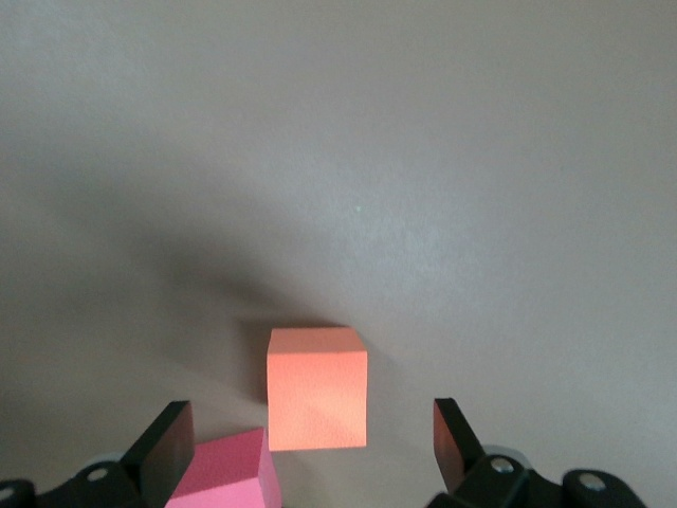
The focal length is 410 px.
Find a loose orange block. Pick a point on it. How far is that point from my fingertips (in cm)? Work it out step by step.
Where the fingertips would meet: at (313, 404), depth ≈ 16.4 cm
Loose orange block: at (315, 388), depth ≈ 24.6 cm
Ahead = object depth - fingertip depth = 24.6 - 16.4 = 8.2 cm
Right of the fingertips ≈ -0.4 cm
Down from the fingertips ≈ 2.0 cm
Total distance = sqrt(ahead^2 + right^2 + down^2) = sqrt(8.2^2 + (-0.4)^2 + 2.0^2) = 8.4 cm
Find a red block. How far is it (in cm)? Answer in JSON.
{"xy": [227, 470], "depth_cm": 26.2}
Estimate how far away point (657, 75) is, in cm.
30.7
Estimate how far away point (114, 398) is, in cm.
28.8
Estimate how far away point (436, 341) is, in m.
0.308
